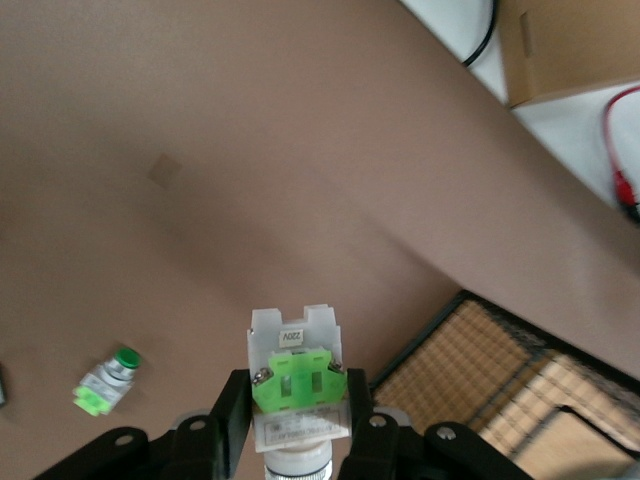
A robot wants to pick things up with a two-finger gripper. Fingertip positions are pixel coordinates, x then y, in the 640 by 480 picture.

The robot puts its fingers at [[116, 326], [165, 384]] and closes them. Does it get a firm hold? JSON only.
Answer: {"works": false, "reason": "slips"}

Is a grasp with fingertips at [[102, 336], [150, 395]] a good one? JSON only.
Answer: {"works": true}

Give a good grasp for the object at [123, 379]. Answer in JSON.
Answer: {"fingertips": [[89, 358], [138, 392]]}

